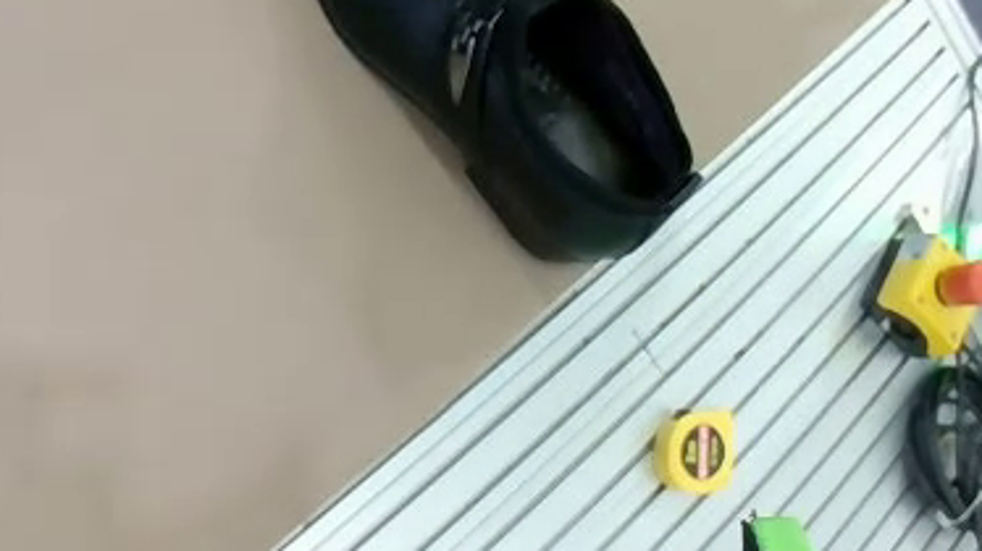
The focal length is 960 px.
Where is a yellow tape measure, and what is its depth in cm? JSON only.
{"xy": [694, 449], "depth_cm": 66.1}
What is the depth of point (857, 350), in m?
0.756
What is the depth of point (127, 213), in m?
0.405
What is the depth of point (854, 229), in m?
0.765
